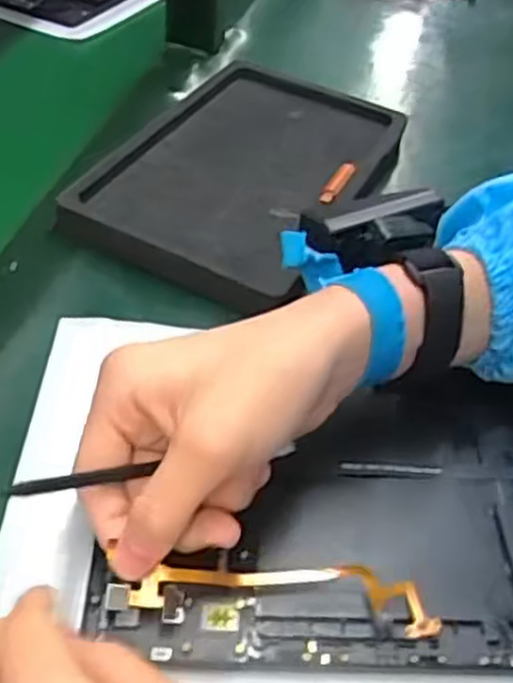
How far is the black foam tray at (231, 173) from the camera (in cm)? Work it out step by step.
Edges: (66, 188), (300, 292)
Real size ≈ 17.9 cm
Size in the image = √((300 - 66)² + (292 - 188)²) = 256 px
Focal length ≈ 750 px
Depth = focal length × real size / size in the image = 750 × 17.9 / 256 = 52.4 cm
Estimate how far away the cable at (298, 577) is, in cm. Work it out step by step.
Edges: (131, 591), (442, 626)
Real size ≈ 12.5 cm
Size in the image = √((442 - 131)² + (626 - 591)²) = 313 px
Depth = focal length × real size / size in the image = 750 × 12.5 / 313 = 30.0 cm
